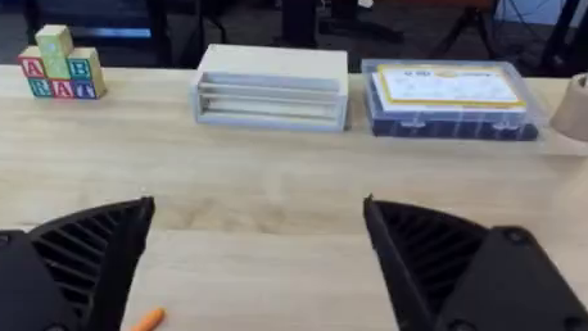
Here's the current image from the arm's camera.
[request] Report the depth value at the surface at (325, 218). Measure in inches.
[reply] roughly 18.0in
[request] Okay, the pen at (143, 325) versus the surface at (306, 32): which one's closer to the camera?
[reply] the pen at (143, 325)
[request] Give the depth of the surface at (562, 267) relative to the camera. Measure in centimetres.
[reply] roughly 42.7cm
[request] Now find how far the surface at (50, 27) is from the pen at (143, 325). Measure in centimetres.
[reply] roughly 40.9cm
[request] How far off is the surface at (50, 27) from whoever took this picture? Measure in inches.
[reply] roughly 22.1in
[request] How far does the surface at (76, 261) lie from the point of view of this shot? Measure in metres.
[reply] roughly 0.136m
